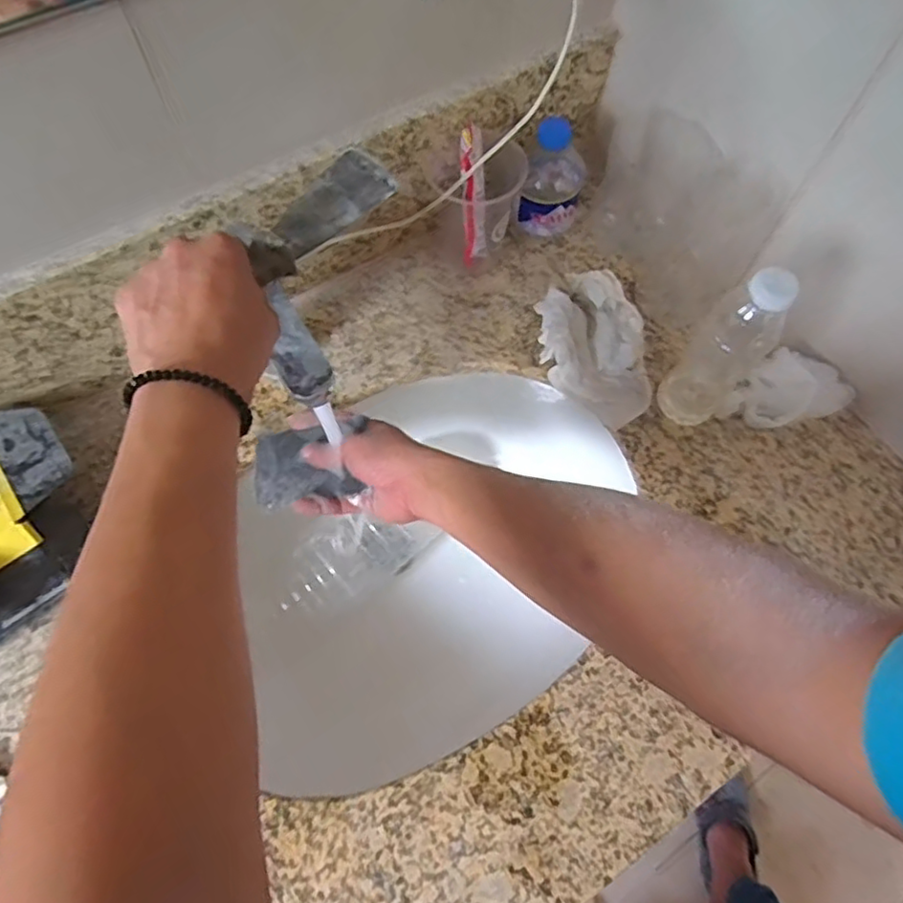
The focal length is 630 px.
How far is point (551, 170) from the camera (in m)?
0.634
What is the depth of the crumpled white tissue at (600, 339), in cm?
61.4
